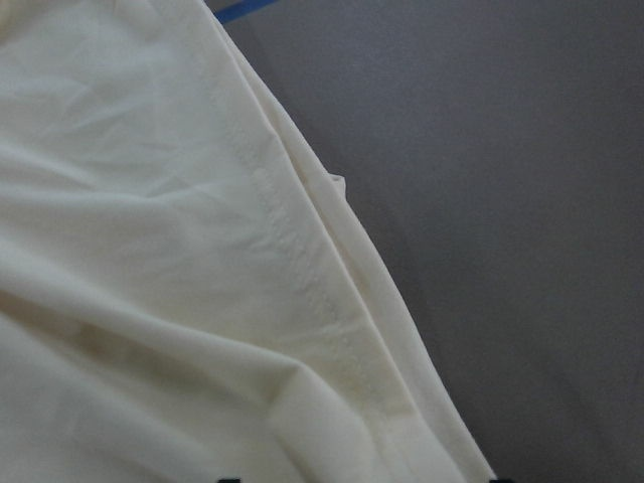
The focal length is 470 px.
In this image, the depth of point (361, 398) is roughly 17 cm.
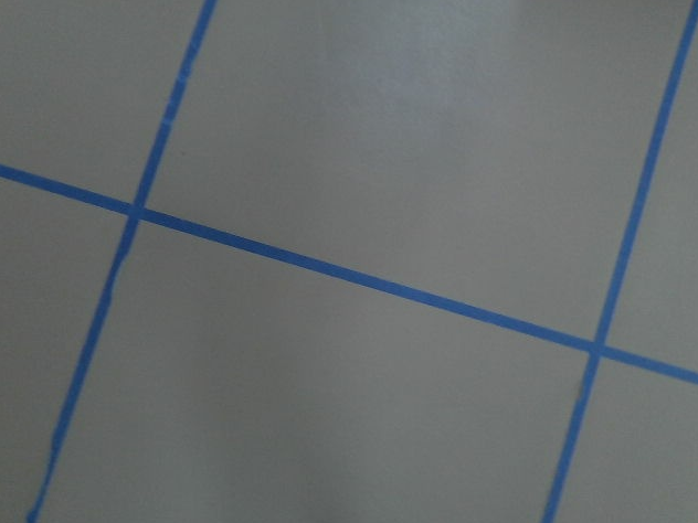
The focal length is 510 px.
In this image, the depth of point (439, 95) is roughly 43 cm.
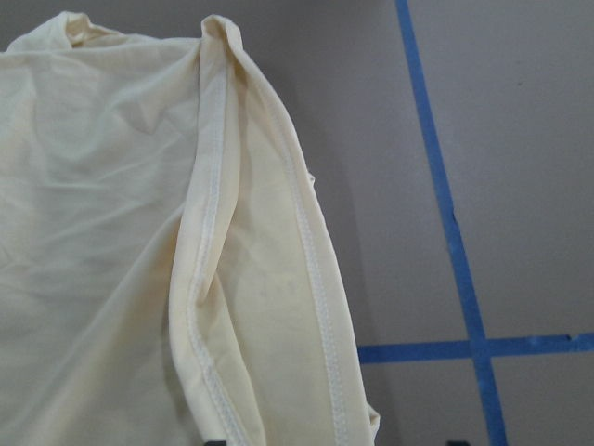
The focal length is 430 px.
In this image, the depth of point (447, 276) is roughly 26 cm.
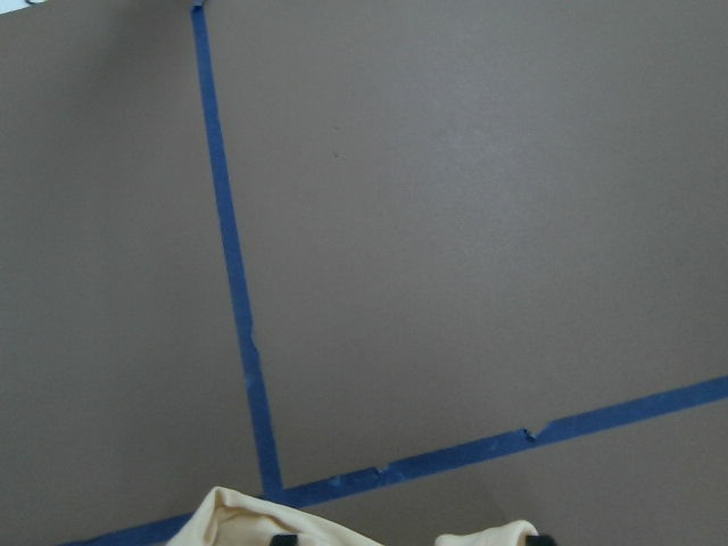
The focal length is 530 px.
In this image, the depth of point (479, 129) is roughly 32 cm.
